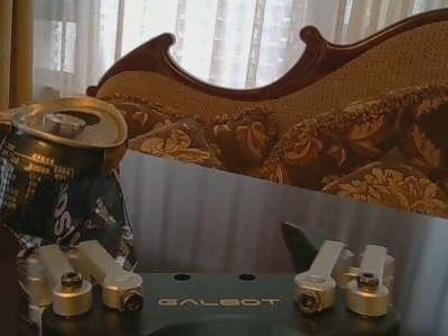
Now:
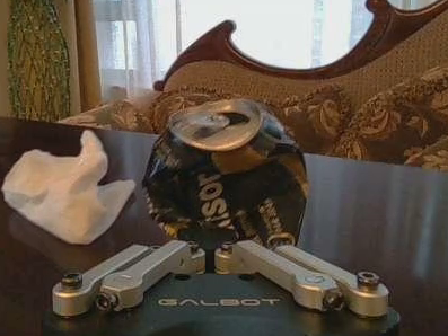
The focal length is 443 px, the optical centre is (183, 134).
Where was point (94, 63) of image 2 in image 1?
[27, 61]
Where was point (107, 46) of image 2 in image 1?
[44, 45]
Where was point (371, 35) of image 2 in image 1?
[302, 64]
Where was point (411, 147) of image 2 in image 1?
[329, 174]
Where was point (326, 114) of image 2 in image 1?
[253, 135]
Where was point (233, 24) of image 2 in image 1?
[172, 37]
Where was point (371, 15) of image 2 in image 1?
[304, 45]
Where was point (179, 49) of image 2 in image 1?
[117, 56]
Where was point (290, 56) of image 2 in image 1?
[226, 76]
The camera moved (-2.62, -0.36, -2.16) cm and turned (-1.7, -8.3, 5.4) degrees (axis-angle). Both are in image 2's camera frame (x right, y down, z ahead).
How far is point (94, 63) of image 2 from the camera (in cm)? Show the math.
Match in image 1: (27, 61)
Lens distortion: small
Without the rotation = (27, 61) rotated by (1.7, 8.3, -5.4) degrees = (89, 62)
Disparity in x = 89 − 94 = -5 px, too small to triangulate
Depth ≈ 271.2 cm
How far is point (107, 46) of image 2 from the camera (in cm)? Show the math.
Match in image 1: (44, 45)
Lens distortion: small
Without the rotation = (44, 45) rotated by (1.7, 8.3, -5.4) degrees = (103, 45)
Disparity in x = 103 − 107 = -4 px, too small to triangulate
Depth ≈ 276.2 cm
